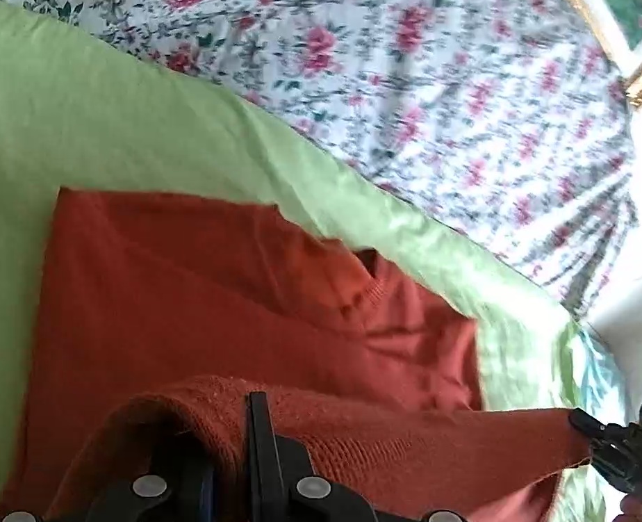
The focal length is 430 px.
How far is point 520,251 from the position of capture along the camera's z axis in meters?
0.712

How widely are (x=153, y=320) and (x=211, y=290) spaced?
53 millimetres

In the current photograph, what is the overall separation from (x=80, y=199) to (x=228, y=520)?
249 mm

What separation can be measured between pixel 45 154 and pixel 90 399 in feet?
0.605

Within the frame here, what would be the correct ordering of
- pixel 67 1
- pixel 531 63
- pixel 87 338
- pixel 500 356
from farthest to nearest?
pixel 500 356
pixel 531 63
pixel 67 1
pixel 87 338

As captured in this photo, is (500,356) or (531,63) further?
(500,356)

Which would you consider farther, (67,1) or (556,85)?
(556,85)

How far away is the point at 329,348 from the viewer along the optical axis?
0.345m

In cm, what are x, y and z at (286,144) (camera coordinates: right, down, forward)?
(-3.3, -12.1, 43.7)

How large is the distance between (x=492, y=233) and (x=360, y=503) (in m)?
0.659

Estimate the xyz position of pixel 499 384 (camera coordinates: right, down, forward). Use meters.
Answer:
(0.255, 0.162, 0.542)

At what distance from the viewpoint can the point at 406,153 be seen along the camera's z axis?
1.718ft

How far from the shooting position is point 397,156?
1.717 feet

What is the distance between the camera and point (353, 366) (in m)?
0.354

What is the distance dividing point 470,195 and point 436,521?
23.01 inches

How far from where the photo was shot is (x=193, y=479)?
7.7 centimetres

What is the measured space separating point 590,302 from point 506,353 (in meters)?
0.437

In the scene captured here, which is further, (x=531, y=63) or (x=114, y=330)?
(x=531, y=63)

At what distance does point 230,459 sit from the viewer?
0.087 meters

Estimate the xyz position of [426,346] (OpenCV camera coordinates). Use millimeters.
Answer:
(120, 92, 461)

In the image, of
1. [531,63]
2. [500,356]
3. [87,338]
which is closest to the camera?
[87,338]

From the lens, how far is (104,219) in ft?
0.882

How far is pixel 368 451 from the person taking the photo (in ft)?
0.503
